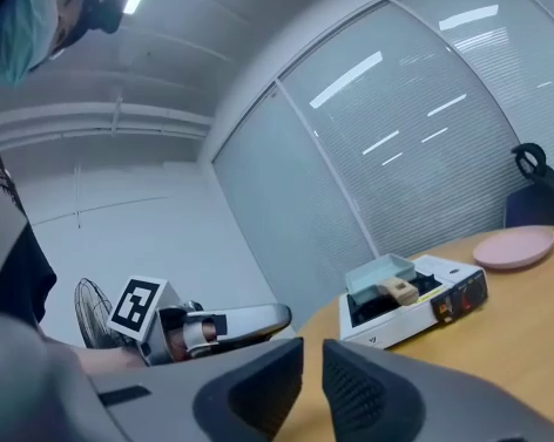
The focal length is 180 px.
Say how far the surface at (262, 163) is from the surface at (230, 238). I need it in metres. 0.771 metres
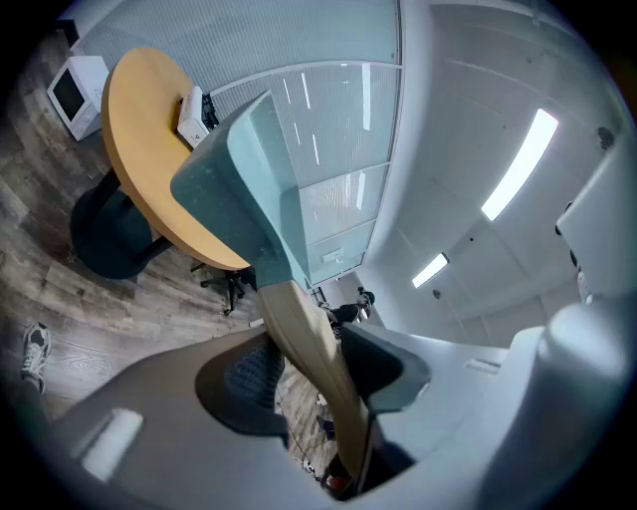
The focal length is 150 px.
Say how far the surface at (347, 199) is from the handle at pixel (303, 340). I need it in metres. 2.047 metres
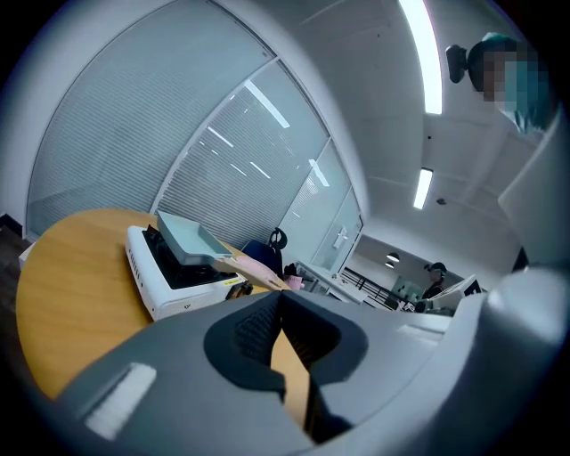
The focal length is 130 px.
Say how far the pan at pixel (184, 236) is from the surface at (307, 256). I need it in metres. 1.906 metres
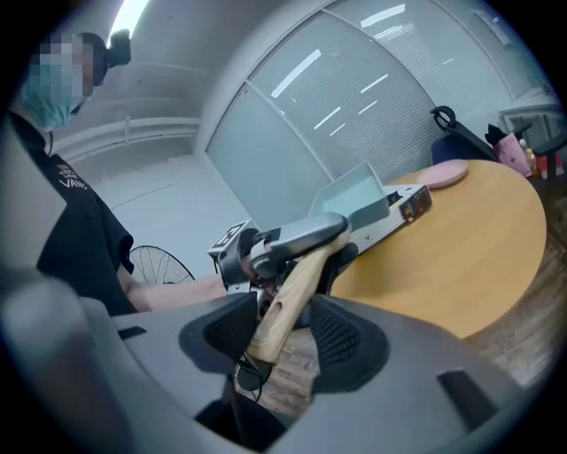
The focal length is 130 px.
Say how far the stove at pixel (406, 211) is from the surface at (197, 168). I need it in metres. 2.233 metres
